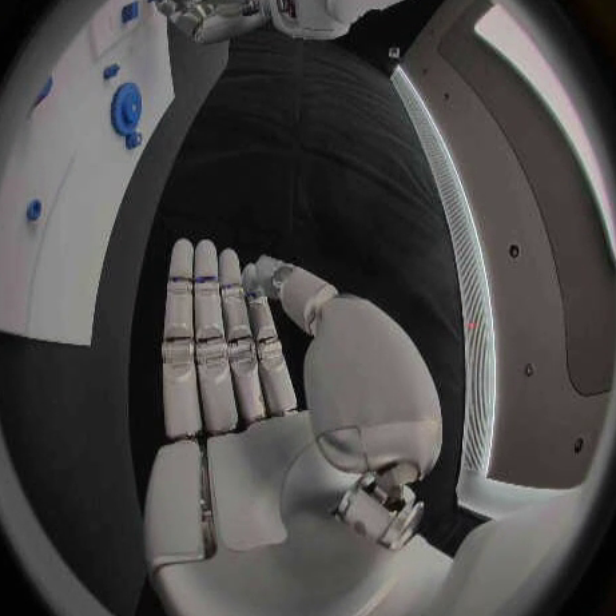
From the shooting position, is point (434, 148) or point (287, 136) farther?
point (434, 148)

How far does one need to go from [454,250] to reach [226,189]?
1553 mm

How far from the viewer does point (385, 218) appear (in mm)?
881

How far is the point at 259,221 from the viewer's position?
2.103 ft

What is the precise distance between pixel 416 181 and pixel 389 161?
0.920 feet

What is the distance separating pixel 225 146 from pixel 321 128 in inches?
21.39

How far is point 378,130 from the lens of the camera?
1.055 m

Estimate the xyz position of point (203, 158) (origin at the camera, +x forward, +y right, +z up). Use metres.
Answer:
(0.583, -0.434, 0.510)

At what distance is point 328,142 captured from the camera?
828mm

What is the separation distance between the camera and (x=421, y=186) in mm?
1122

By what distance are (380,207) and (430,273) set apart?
43.7 centimetres

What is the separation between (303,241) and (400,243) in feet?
1.806

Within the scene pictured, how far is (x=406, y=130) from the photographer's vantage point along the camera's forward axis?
4.159 feet

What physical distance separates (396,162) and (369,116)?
376mm

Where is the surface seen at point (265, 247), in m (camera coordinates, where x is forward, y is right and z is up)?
(0.636, -0.155, 0.177)

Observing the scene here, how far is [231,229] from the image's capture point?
23.61 inches

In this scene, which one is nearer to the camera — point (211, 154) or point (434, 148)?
point (211, 154)

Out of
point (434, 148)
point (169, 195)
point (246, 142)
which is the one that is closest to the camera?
point (169, 195)

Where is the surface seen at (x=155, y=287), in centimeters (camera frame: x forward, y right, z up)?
(40.8, -44.1, 4.7)

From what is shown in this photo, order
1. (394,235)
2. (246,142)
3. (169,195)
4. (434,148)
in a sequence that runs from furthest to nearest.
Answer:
(434,148)
(394,235)
(246,142)
(169,195)

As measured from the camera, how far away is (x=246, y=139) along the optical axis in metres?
0.659

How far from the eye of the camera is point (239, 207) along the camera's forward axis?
0.619 meters

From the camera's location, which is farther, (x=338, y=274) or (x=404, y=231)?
(x=404, y=231)
